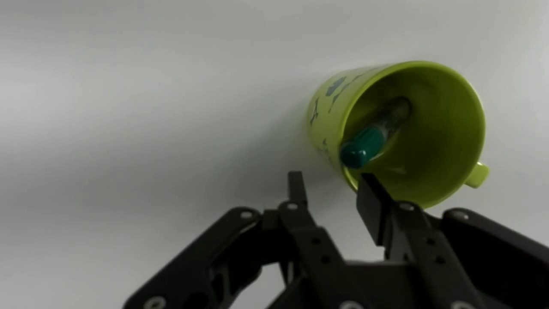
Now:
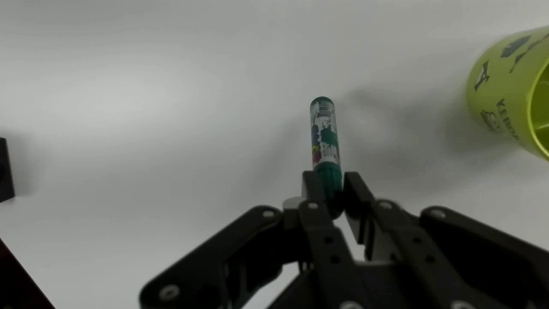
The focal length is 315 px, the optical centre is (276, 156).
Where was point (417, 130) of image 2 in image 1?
[265, 165]
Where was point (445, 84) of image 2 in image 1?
[287, 119]
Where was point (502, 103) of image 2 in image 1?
[325, 142]
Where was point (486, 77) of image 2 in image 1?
[316, 114]
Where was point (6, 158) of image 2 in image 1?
out of view
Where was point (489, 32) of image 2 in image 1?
[320, 70]
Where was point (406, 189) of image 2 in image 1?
hidden
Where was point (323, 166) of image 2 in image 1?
moved
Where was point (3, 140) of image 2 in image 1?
out of view
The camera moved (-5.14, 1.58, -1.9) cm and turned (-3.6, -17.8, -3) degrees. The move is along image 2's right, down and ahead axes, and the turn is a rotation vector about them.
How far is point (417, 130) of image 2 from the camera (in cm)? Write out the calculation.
Same point in image 1: (265, 165)
Lens distortion: small
Without the rotation = (265, 165) rotated by (3.6, 17.8, 3) degrees = (365, 147)
Shift in x = 365 - 417 = -52 px
Pixels from centre = 365 - 276 = 89 px
Depth = (focal length × move right - pixels from centre × move ahead) / shift = (315 × (-5.14) - 89 × (-1.9)) / (-52) = (-1619.1 - (-169.1)) / (-52) = -1450 / (-52) = 27.9 cm
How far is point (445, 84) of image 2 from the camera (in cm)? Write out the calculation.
Same point in image 1: (287, 119)
Lens distortion: small
Without the rotation = (287, 119) rotated by (3.6, 17.8, 3) degrees = (393, 99)
Shift in x = 393 - 445 = -52 px
Pixels from centre = 393 - 276 = 117 px
Depth = (focal length × move right - pixels from centre × move ahead) / shift = (315 × (-5.14) - 117 × (-1.9)) / (-52) = (-1619.1 - (-222.3)) / (-52) = -1396.8 / (-52) = 26.9 cm
